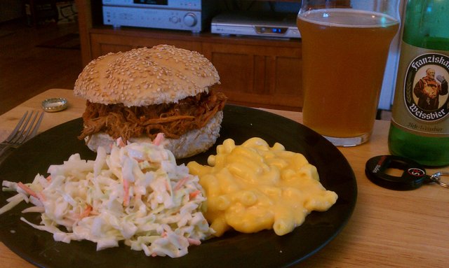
(1) Now determine: the macaroni and cheese or the sesame seed bun at (145, 77), which is farther from the camera? Tell me briefly.
Solution: The sesame seed bun is the more distant one.
(2) The sesame seed bun at (145, 77), length end to end? No need to be exact. Tell me briefly.
Solution: That's around 4 in.
(3) What does the pulled pork sandwich measure lengthwise? No need to be exact. Tell me briefly.
Solution: Probably 5 in.
(4) Sanity check: how long is the bottom bun at (174, 145) really? No need to be exact. Tell me briefly.
Solution: It's about 4 in long.
(5) how long is the thing, the macaroni and cheese
No need to be exact. Tell me briefly.
Solution: That's around 4 in.
(6) Quick question, how long is the pulled pork? No need to be exact. Tell me briefly.
Solution: I'd put the pulled pork at 4 in.
